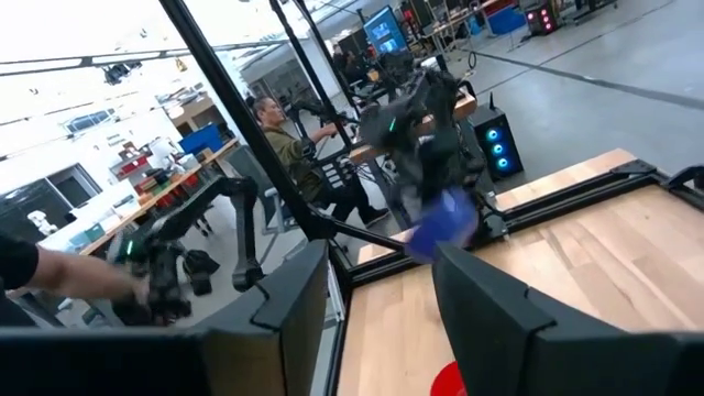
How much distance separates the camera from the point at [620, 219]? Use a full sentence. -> The point at [620, 219] is at a depth of 0.7 m.
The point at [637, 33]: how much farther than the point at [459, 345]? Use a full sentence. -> Measured from the camera, the point at [637, 33] sits behind the point at [459, 345] by 4.0 m.
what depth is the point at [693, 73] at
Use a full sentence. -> Looking through the camera, the point at [693, 73] is about 2.8 m away.
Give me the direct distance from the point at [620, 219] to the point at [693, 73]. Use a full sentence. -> From the point at [620, 219] to the point at [693, 73] it is 3.2 m.
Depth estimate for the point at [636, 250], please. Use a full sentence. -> In this image, the depth of the point at [636, 250] is roughly 0.6 m.
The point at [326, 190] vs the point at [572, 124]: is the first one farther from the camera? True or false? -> false
